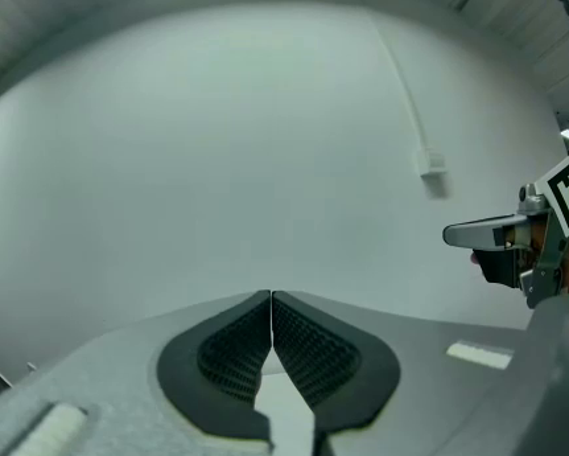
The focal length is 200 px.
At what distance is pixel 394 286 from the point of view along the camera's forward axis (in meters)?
0.550

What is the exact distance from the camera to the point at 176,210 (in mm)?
528

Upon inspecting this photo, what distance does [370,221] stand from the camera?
55.5 centimetres

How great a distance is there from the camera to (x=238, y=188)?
54.0cm

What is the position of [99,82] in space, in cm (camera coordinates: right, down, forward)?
(-80.2, -59.9, 51.3)

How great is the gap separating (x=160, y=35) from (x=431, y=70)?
1.208m

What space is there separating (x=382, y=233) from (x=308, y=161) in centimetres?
29.9

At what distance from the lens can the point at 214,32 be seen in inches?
21.40

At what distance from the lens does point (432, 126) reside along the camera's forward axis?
575mm

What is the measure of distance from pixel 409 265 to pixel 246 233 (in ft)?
1.611

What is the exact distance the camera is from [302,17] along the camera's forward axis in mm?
566

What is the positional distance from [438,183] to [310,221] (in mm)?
465

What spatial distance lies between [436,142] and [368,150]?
11.26 inches

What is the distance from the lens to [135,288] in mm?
511

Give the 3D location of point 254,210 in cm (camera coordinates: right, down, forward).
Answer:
(-8.3, -4.6, 54.0)

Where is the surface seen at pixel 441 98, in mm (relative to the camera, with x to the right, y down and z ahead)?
(647, -492, 583)

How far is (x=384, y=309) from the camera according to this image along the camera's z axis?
548 mm

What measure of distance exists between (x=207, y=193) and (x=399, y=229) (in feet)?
1.873
